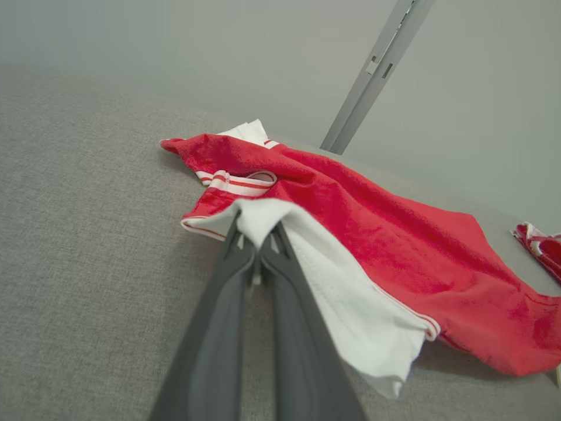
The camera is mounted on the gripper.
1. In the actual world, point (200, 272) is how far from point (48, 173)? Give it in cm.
~15.0 centimetres
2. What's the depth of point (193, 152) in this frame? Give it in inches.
It's about 10.4 inches away.
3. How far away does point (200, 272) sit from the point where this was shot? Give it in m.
The camera is 0.201 metres from point (200, 272).
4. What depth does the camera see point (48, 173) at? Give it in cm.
I'd estimate 20.6 centimetres.
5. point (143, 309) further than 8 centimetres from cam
Yep
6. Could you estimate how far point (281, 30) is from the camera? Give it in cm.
Roughly 61.6 centimetres.
